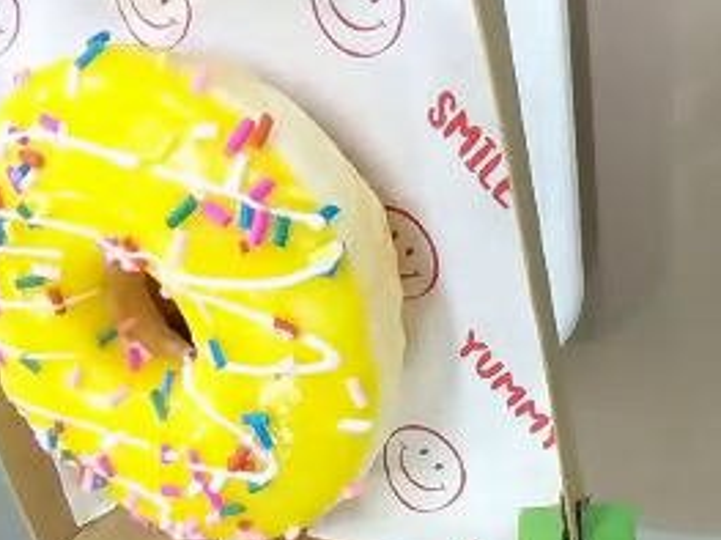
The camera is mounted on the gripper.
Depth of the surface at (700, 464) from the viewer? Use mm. 413 mm
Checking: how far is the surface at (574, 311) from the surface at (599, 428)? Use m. 0.066 m
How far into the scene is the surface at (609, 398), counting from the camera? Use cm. 43.1 cm
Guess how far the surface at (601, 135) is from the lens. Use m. 0.408 m
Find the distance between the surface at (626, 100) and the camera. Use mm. 399 mm
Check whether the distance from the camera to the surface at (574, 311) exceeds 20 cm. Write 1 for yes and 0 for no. 1
